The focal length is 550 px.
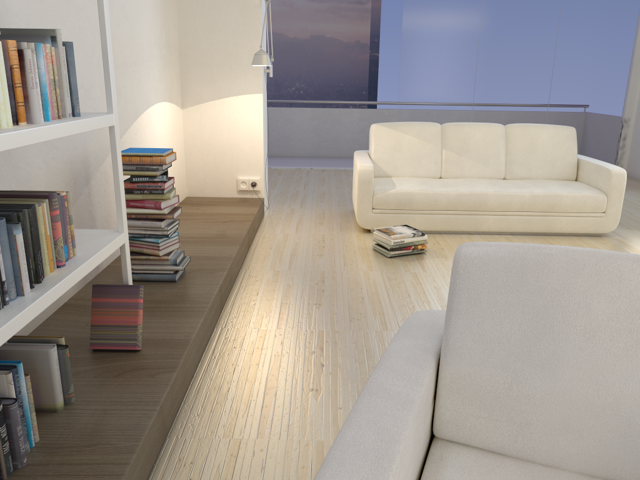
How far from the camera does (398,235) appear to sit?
3.95 metres

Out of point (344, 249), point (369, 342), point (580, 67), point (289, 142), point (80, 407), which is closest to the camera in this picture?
point (80, 407)

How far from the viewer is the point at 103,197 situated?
10.3 ft

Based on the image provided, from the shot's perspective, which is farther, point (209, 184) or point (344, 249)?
point (209, 184)

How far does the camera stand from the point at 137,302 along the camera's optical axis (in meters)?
2.24

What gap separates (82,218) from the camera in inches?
114

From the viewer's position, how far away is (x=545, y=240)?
447 centimetres

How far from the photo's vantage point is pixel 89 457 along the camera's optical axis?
1.62 meters

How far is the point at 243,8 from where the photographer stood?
15.2ft

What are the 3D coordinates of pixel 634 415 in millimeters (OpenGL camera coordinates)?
(681, -381, -1199)

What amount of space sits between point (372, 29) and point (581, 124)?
8237 millimetres

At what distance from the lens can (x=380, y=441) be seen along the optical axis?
1.05 metres

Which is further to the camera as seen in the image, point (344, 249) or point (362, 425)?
point (344, 249)

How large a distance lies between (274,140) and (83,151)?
584 cm

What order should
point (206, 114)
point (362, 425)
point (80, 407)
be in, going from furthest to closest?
point (206, 114), point (80, 407), point (362, 425)

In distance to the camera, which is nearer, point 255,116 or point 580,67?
point 255,116

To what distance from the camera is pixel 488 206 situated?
14.7 feet

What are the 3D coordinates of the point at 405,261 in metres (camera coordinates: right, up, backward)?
(0.60, -0.15, -3.90)

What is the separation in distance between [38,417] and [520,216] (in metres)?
3.81

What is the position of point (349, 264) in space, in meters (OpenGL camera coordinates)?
(0.21, -0.17, -3.83)

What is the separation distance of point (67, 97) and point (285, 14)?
1118 cm

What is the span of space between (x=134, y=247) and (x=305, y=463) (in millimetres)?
1642

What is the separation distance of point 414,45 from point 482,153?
2.81 m
